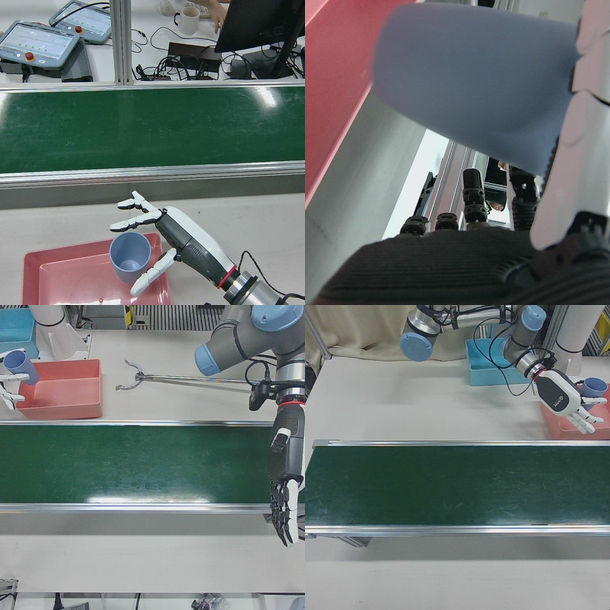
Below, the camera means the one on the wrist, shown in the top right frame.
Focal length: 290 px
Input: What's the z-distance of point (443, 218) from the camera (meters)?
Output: About 0.216m from the camera.
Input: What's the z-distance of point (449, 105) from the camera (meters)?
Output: About 0.137m from the camera.
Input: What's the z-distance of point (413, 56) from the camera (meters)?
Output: About 0.137m from the camera.
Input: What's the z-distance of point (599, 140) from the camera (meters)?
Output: About 0.079m from the camera.
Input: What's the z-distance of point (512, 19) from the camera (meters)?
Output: About 0.134m from the camera.
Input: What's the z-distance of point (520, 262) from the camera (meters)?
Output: About 0.090m from the camera.
